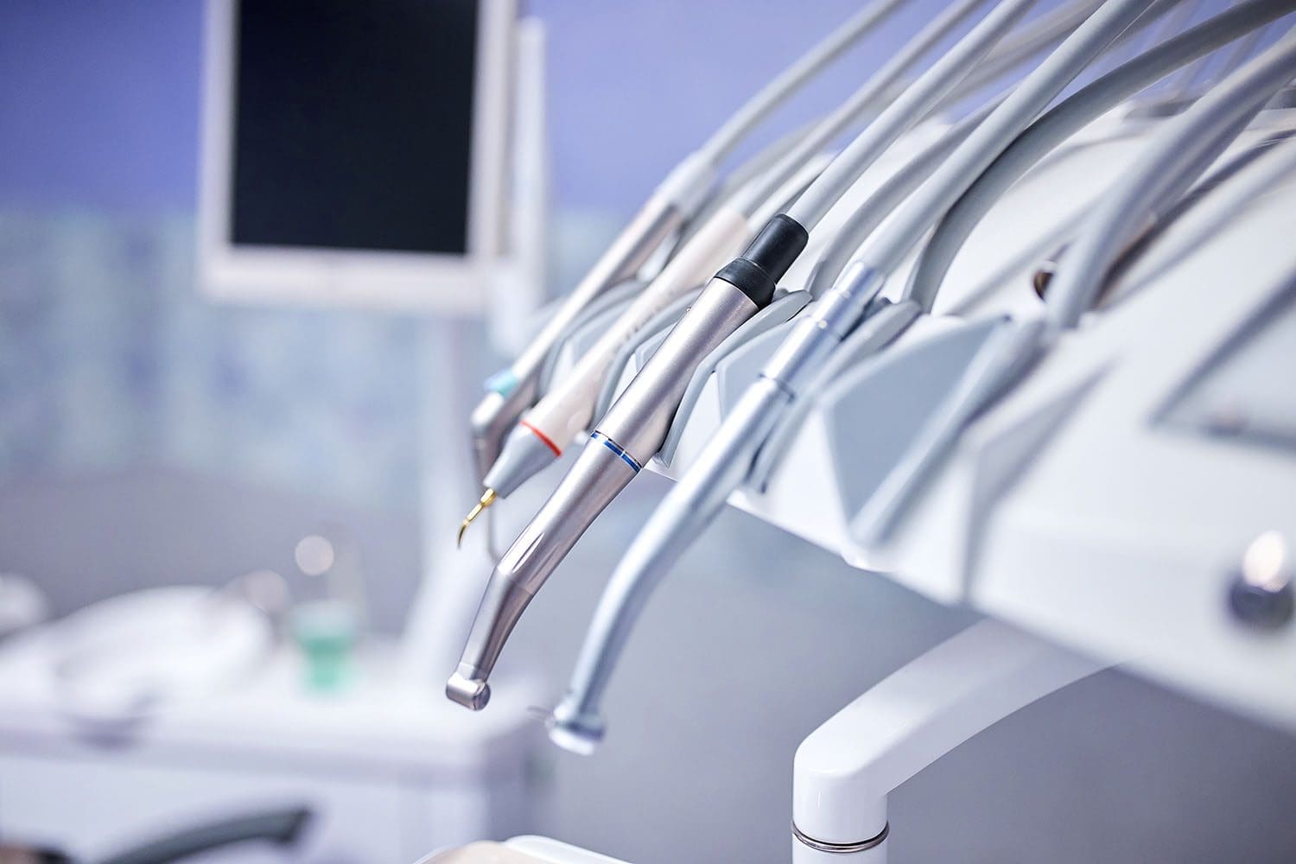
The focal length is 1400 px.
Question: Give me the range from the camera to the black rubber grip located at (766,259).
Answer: 45.2 cm.

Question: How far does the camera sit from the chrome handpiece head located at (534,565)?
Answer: 42.8 cm.

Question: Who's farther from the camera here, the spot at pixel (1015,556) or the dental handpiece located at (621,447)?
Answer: The dental handpiece located at (621,447).

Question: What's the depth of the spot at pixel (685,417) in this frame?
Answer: 43.8 cm.

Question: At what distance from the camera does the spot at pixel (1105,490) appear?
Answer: 32.2 cm.

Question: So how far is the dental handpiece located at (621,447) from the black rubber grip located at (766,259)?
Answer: 7.8 cm.

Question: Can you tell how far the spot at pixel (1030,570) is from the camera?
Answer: 32.6 cm.

